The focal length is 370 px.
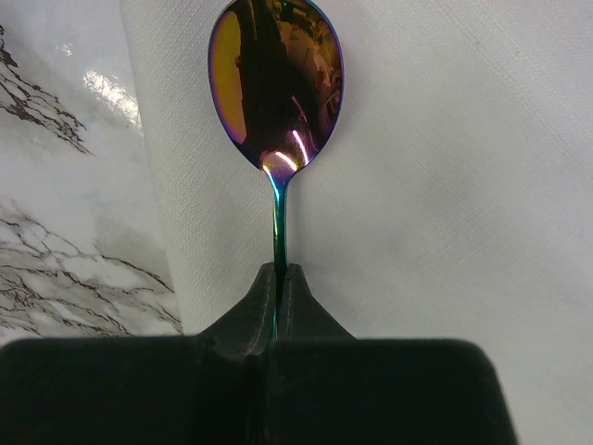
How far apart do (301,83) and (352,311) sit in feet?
0.326

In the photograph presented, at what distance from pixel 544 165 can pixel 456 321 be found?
0.074m

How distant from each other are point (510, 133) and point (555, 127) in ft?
0.050

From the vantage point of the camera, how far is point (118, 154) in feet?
0.455

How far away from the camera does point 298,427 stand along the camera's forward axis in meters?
0.029

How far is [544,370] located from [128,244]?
0.652ft

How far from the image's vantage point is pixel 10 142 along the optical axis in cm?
13.9

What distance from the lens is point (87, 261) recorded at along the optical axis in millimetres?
160

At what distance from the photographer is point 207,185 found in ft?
0.461

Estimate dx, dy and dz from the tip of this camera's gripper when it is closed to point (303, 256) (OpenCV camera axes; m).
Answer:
(0.008, -0.006, 0.002)

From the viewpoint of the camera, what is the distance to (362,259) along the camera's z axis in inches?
5.92

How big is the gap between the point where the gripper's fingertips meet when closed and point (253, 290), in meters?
0.039

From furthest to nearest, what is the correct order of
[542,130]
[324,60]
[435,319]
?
[435,319] → [542,130] → [324,60]

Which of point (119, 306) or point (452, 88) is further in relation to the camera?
point (119, 306)

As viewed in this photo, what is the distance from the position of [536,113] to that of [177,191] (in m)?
0.133

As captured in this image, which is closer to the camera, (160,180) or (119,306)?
(160,180)

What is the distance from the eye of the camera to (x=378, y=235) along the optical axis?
14.5cm

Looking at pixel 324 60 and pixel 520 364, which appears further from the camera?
pixel 520 364

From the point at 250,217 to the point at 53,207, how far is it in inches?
3.27

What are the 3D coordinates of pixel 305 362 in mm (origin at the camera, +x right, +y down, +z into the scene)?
(1, 12, 32)

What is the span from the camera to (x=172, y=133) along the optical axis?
133mm

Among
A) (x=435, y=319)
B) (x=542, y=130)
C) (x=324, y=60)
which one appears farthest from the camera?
(x=435, y=319)

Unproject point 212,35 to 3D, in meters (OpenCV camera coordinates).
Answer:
(-0.024, -0.053, 0.102)

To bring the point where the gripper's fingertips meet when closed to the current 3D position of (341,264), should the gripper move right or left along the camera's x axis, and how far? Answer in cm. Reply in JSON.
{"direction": "right", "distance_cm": 2.4}

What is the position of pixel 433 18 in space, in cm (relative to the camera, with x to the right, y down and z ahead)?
(4.2, -6.5, 11.4)

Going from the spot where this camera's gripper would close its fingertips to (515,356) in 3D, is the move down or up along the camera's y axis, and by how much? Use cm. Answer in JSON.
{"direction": "down", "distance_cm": 4.2}

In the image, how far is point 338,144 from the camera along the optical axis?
0.131 metres
